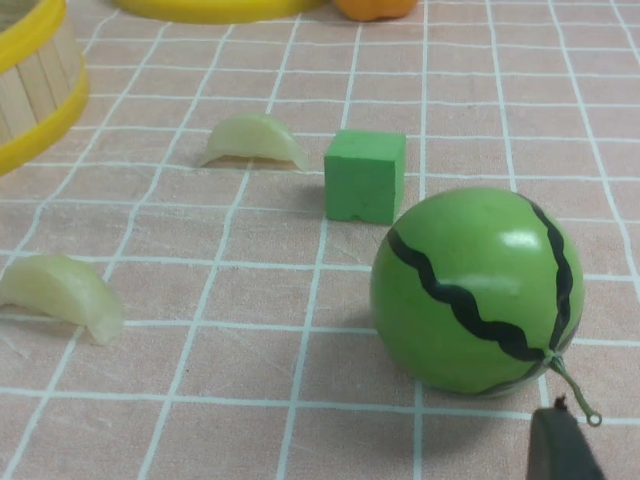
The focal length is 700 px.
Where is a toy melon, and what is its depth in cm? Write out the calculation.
Position in the image: (477, 294)
Edge pixels: (374, 327), (583, 300)
Span in the image = sqrt((583 - 374)^2 + (327 - 300)^2) = 211 px
True span ≈ 7.3 cm
Depth = focal length * true span / span in the image = 700 * 7.3 / 211 = 24.2 cm
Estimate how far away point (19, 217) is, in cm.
36.6
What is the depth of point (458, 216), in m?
0.233
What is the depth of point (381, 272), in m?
0.248
